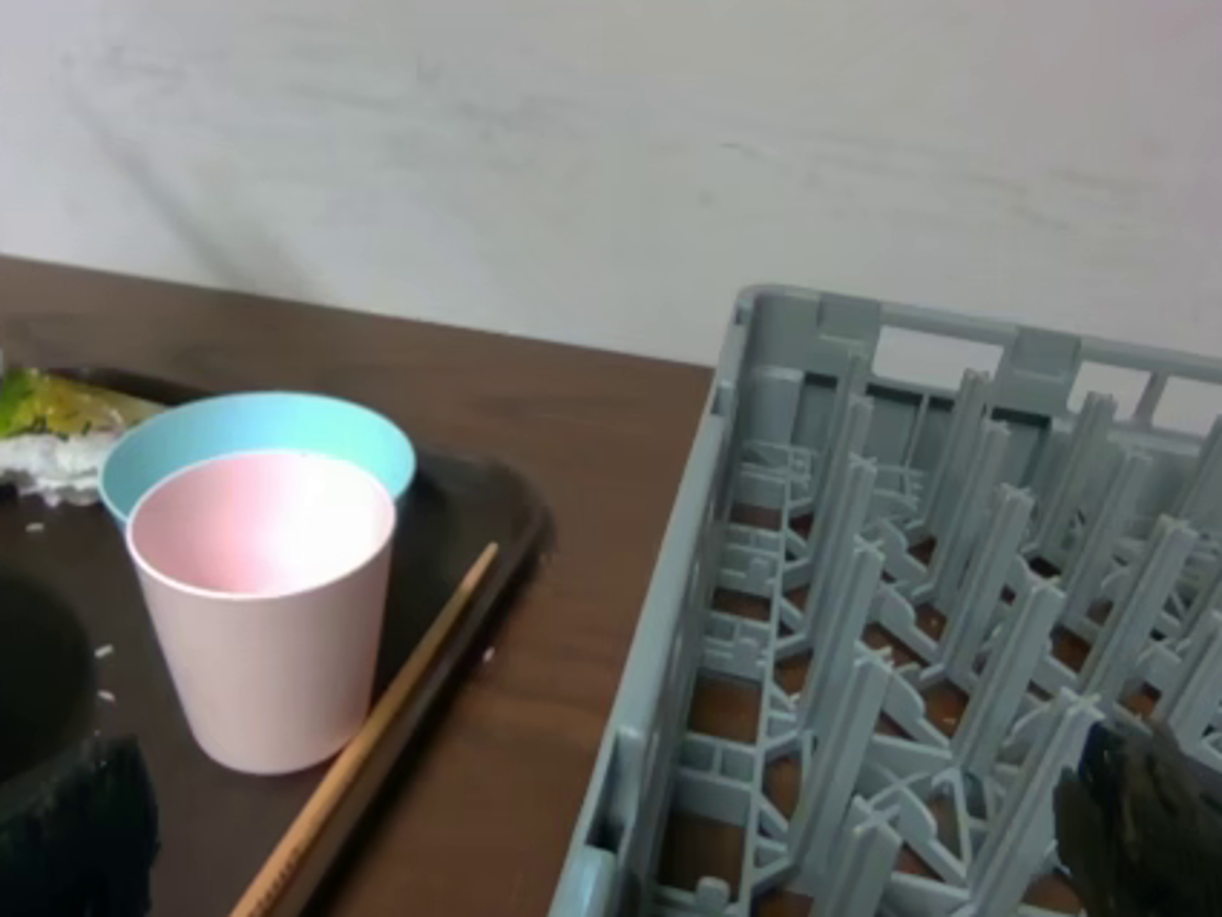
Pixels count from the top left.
Prompt: teleop here, will the cup at pixel 260,527 fit between the pads at 4 centimetres open? True or false?
Response: false

Prompt: Depth comparison between the brown serving tray at pixel 61,584 and the cup at pixel 260,527: which is farther? Answer in a sentence.
Response: The brown serving tray is further.

Prompt: What would a ruler say the cup at pixel 260,527 is, lengthwise, in cm? A rough figure will do. Tell me briefly.
Response: 10 centimetres.

Prompt: Now find how far the cup at pixel 260,527 is from the brown serving tray at pixel 61,584. Measure in cm. A rough figure will do. Tell me briefly.
Response: 12 centimetres or so.

